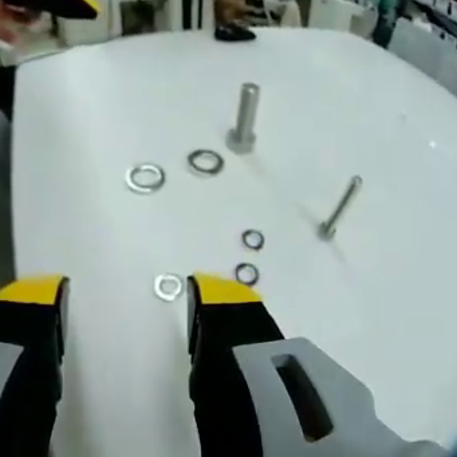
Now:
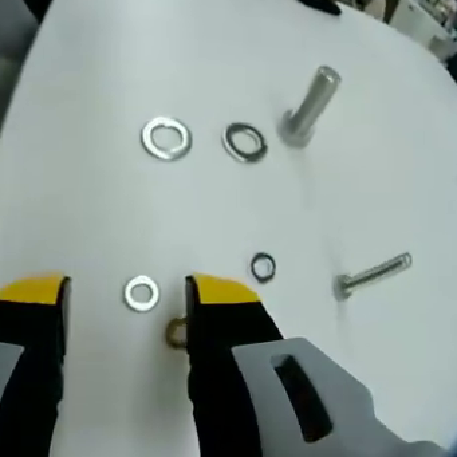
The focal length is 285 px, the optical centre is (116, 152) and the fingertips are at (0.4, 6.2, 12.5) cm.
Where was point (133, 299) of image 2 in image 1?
[162, 292]
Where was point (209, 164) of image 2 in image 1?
[182, 185]
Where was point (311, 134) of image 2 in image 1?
[254, 138]
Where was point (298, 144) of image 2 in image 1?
[246, 149]
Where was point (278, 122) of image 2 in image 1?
[225, 139]
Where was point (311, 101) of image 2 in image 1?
[244, 113]
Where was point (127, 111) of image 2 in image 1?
[105, 167]
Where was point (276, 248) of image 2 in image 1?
[257, 224]
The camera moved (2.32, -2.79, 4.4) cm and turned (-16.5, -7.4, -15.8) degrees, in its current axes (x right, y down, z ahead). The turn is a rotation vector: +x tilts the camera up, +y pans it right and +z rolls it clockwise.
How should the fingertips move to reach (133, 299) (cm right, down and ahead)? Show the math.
Match in image 1: (162, 292)
Lens distortion: large, but it mostly cancels out here
Without the rotation = (162, 292) rotated by (16.5, 7.4, 15.8) degrees = (168, 214)
Parallax in y = 214 - 299 = -85 px
Pixels from centre = 214 - 152 = 62 px
Depth = (focal length · move down - pixels from centre · move ahead) / parallax = (285 · (-2.79) - 62 · 4.4) / (-85) = (-795.15 - 272.8) / (-85) = -1067.95 / (-85) = 12.6 cm
Right of the camera ≈ 0.8 cm
Down from the camera ≈ 7.2 cm
Offset = (right, down, depth) - fingertips = (0.8, 7.2, 12.6) - (0.4, 6.2, 12.5) = (0.4, 1.0, 0.1) cm
Would closing now pinch that exact spot? yes
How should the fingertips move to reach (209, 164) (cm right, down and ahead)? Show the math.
Match in image 1: (182, 185)
Lens distortion: small
Without the rotation = (182, 185) rotated by (16.5, 7.4, 15.8) degrees = (221, 126)
Parallax in y = 126 - 164 = -38 px
Pixels from centre = 126 - 152 = -26 px
Depth = (focal length · move down - pixels from centre · move ahead) / parallax = (285 · (-2.79) - (-26) · 4.4) / (-38) = (-795.15 - (-114.4)) / (-38) = -680.75 / (-38) = 17.9 cm
Right of the camera ≈ 6.1 cm
Down from the camera ≈ 0.7 cm
Offset = (right, down, depth) - fingertips = (6.1, 0.7, 17.9) - (0.4, 6.2, 12.5) = (5.7, -5.5, 5.4) cm
Would closing now pinch that exact spot? no
